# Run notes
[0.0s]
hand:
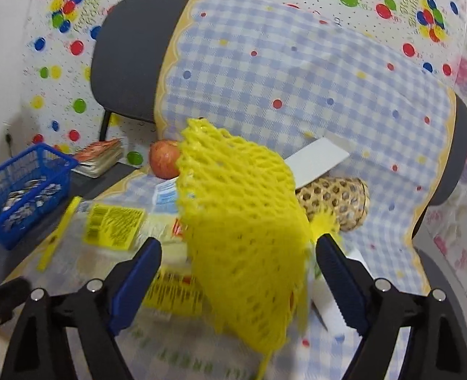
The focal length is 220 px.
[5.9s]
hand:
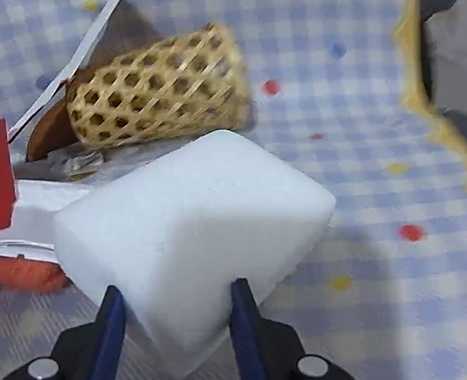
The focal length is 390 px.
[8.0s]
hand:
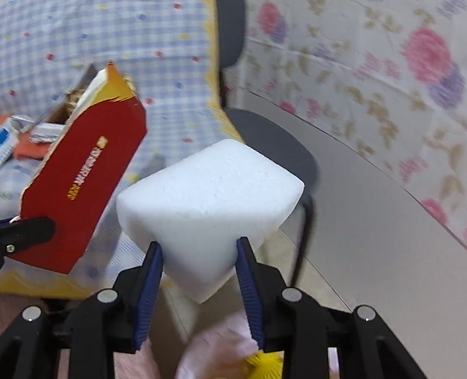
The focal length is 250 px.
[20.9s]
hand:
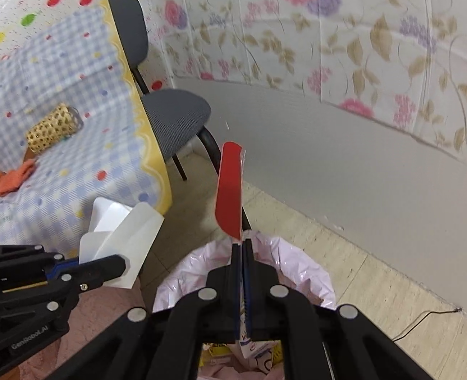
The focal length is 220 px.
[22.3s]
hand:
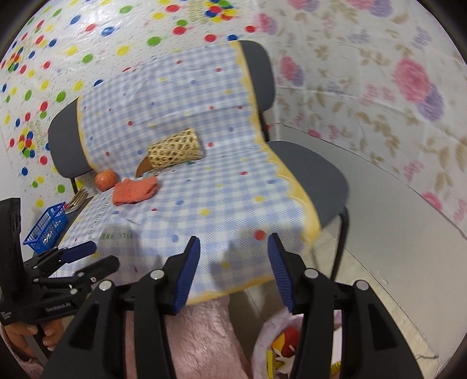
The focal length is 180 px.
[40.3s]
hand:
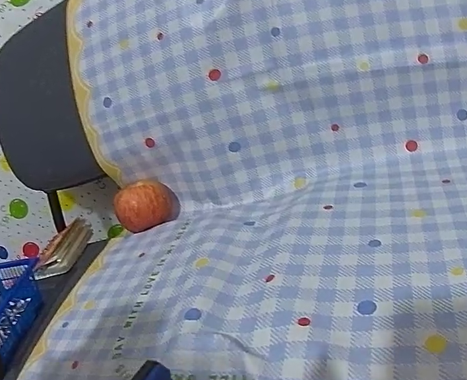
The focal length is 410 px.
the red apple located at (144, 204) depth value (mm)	540
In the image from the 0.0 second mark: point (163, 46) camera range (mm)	321
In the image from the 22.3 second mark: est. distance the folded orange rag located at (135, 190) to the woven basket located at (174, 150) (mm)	148
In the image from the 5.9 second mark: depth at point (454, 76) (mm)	578
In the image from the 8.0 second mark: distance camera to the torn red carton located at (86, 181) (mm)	163
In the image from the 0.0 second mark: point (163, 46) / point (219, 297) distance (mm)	389
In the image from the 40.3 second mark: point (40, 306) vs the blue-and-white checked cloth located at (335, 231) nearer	blue-and-white checked cloth located at (335, 231)
